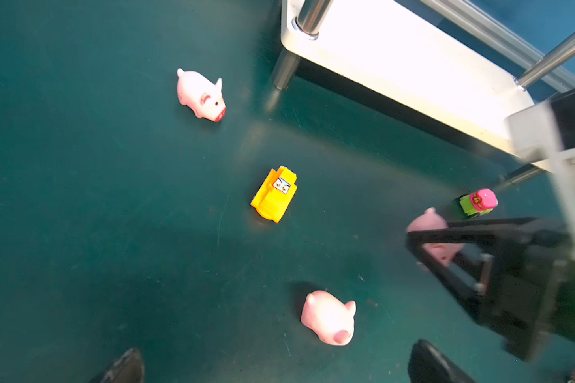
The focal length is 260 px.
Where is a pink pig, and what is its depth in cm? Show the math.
Location: (199, 94)
Edge pixels: (177, 90), (223, 101)
Apparent size = √((223 − 177)² + (101 − 90)²) = 47 px
Real size ≈ 4.1 cm
Depth = focal length × real size ÷ apparent size = 260 × 4.1 ÷ 47 = 22.7 cm
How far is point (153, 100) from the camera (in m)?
0.236
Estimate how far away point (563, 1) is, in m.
0.495
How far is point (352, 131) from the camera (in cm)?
33.6
